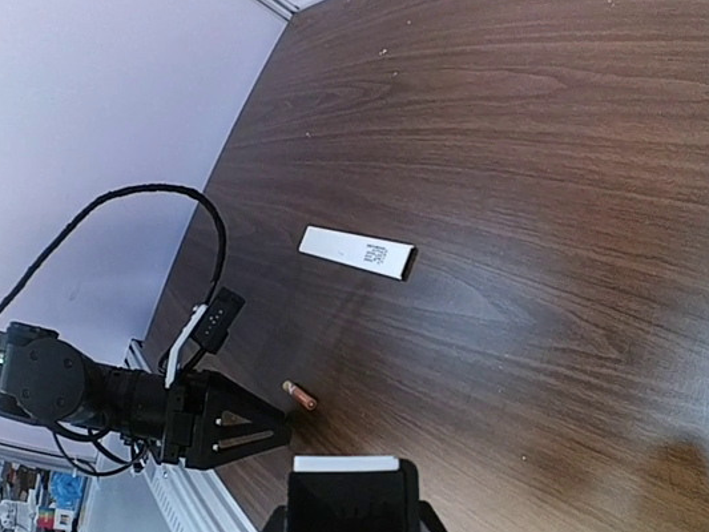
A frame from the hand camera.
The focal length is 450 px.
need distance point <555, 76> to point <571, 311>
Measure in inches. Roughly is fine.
approximately 8 inches
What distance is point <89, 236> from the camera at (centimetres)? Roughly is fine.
approximately 70 centimetres
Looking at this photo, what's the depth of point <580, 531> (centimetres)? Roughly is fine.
approximately 20 centimetres
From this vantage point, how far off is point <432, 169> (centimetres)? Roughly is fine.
approximately 38 centimetres
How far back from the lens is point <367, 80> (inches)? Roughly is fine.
approximately 20 inches
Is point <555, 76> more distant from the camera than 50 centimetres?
no
